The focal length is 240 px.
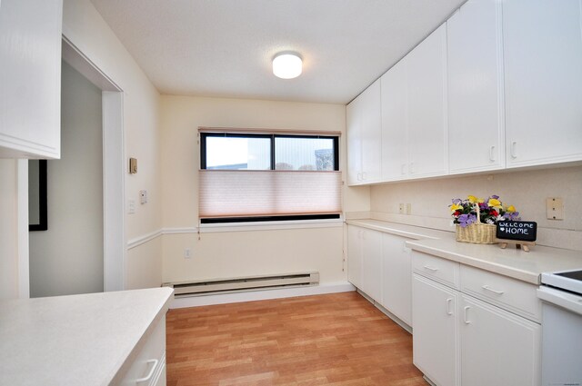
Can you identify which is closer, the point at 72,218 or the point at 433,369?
the point at 433,369

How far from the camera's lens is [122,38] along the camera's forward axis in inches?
75.4

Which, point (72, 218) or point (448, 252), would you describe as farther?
point (72, 218)

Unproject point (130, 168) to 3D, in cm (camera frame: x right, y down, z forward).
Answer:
(-137, -21, 207)

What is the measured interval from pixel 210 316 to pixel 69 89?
2.43m

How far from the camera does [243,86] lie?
2.78 m

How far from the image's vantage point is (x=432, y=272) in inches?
60.5

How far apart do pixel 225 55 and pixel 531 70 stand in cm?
212

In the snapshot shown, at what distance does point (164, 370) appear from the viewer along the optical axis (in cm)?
99

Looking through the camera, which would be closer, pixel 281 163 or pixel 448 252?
pixel 448 252

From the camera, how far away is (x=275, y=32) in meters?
1.87

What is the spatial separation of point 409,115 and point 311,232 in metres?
1.81

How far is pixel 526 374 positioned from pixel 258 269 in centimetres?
250

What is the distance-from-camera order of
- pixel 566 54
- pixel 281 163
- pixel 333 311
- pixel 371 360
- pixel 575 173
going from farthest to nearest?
pixel 281 163, pixel 333 311, pixel 371 360, pixel 575 173, pixel 566 54

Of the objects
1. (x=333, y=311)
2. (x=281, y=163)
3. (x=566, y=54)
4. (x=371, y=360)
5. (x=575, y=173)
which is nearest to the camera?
(x=566, y=54)

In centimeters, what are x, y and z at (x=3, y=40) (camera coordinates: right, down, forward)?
(-76, -40, 64)

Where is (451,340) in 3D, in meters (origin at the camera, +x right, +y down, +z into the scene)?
(0.92, 0.84, 1.39)

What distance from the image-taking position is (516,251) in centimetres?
137

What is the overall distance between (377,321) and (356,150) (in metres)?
1.95

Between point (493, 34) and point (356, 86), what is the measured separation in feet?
4.92

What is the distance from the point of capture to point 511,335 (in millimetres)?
1087

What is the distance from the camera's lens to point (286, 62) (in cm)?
214

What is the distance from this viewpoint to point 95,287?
1922 mm
